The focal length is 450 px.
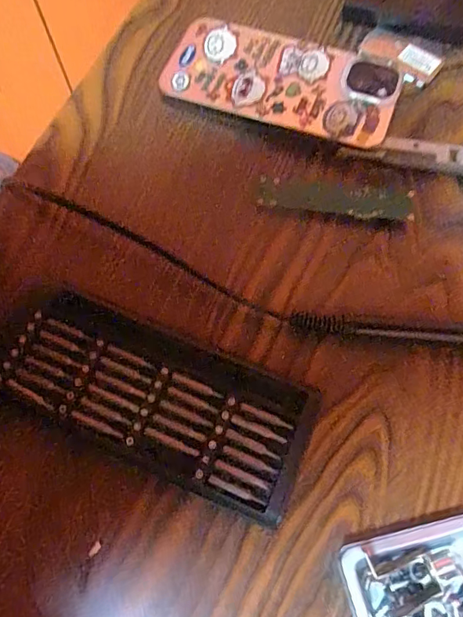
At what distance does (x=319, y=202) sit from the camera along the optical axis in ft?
0.841

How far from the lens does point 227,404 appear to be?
0.685ft

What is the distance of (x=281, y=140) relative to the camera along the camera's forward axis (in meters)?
0.266

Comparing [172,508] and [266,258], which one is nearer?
[172,508]

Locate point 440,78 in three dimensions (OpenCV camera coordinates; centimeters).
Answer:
(13.3, -14.6, 28.5)

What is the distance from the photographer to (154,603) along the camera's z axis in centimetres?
19.5

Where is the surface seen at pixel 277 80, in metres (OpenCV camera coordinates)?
(0.028, -0.138, 0.272)

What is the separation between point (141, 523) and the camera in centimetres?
20.4

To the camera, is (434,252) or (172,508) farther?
(434,252)

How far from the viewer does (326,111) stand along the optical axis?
263mm

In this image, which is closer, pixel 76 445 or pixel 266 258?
pixel 76 445

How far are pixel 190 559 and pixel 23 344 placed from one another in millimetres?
127

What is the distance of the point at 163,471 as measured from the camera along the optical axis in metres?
0.207

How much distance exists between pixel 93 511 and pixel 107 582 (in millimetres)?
30

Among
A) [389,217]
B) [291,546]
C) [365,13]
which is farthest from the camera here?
[365,13]

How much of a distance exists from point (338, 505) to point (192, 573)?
7.2cm

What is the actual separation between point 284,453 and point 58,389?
0.109m

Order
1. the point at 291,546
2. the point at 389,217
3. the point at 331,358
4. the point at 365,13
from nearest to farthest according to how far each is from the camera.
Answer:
the point at 291,546
the point at 331,358
the point at 389,217
the point at 365,13

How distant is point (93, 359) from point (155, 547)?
8.9 cm

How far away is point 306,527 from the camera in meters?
0.204

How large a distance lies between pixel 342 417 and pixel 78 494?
0.422 feet

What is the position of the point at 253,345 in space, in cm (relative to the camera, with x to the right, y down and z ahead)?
(1.1, 1.9, 22.8)

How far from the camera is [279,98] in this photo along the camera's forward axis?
26.9cm
